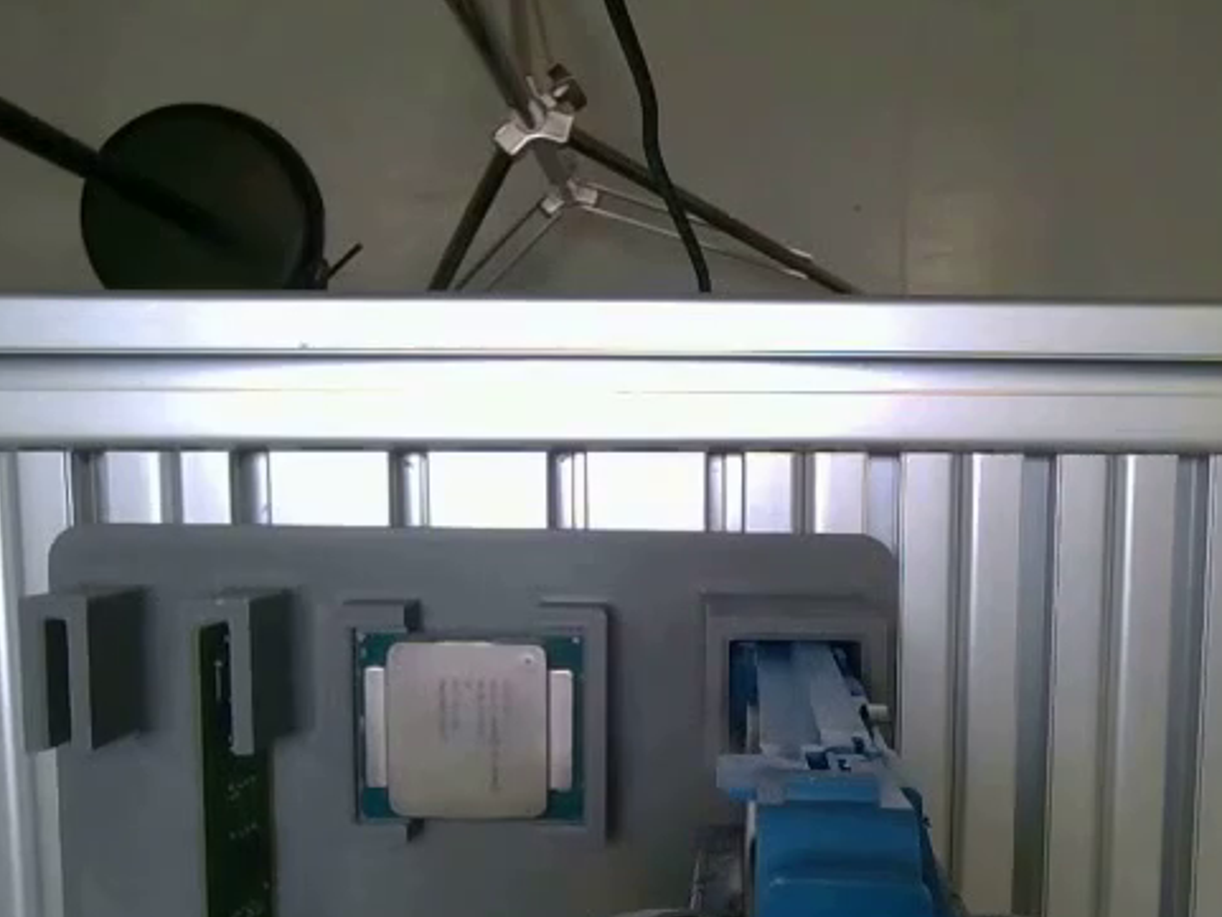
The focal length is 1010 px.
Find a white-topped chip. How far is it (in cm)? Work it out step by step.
Pixel: (466, 702)
Opposite edges: (467, 641), (467, 816)
Span in the image = 816 - 641 = 175 px
True span: about 4.1 cm
Distance = focal length * true span / span in the image = 1010 * 4.1 / 175 = 23.7 cm
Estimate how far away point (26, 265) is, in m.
1.020
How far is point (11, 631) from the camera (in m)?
0.247
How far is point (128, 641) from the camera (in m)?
0.233
